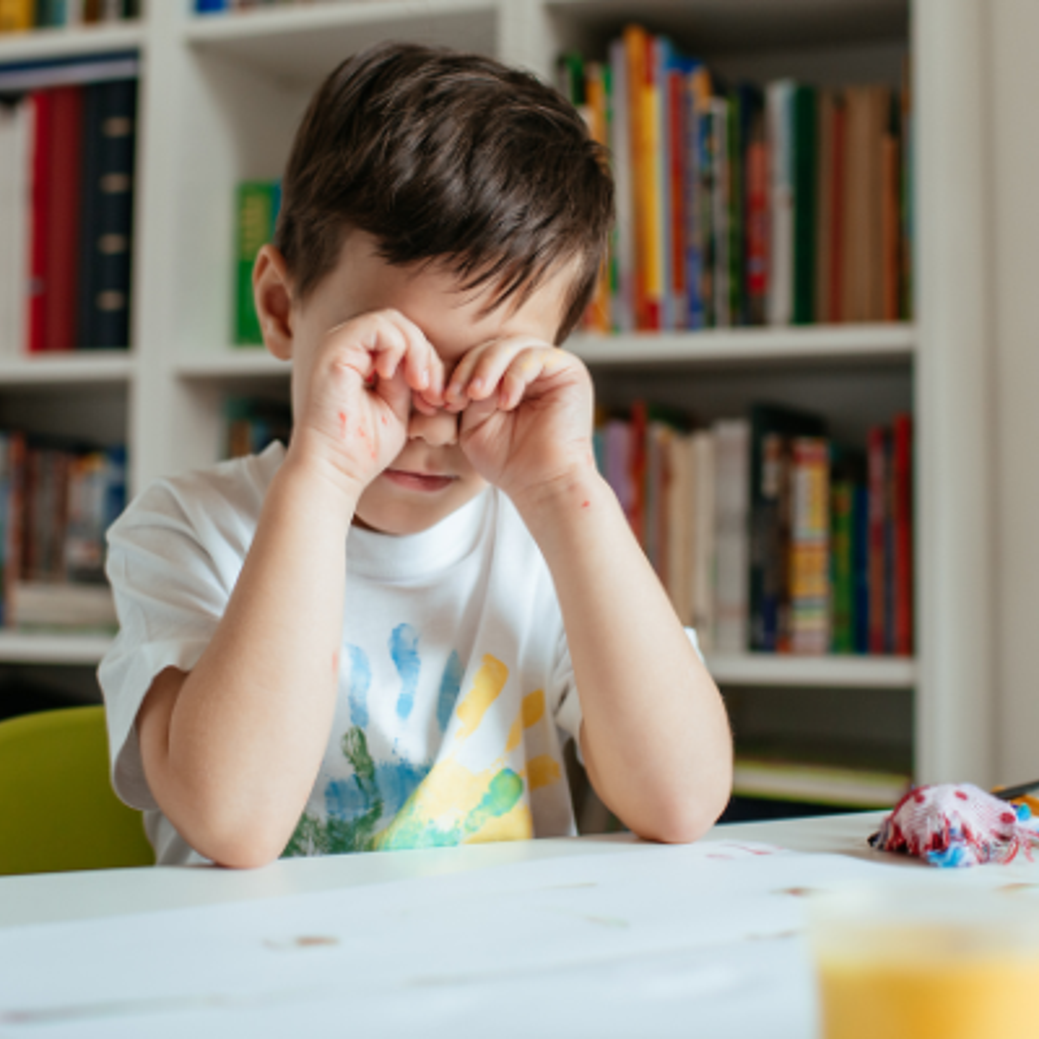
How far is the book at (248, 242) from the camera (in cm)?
182.2
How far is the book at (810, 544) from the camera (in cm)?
155.1
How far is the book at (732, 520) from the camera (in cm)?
157.3
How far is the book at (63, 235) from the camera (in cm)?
182.9
